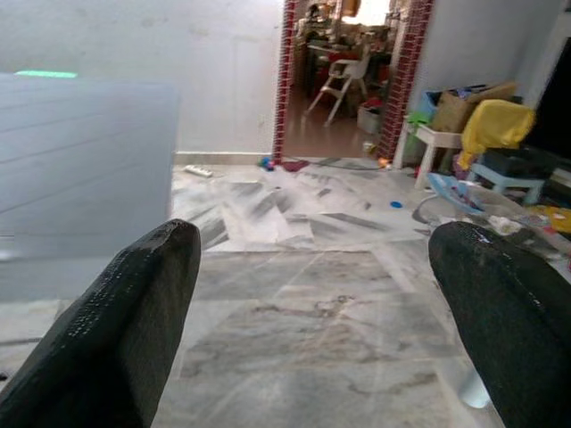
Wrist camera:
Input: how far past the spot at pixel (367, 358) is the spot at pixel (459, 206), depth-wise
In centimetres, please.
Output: 33.3 cm
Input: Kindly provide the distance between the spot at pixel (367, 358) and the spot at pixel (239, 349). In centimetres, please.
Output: 39.3 cm
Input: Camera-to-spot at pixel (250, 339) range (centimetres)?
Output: 113.8 cm
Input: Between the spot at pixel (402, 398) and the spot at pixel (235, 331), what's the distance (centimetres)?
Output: 52.9 cm
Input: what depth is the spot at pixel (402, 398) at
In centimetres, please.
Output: 100.2 cm
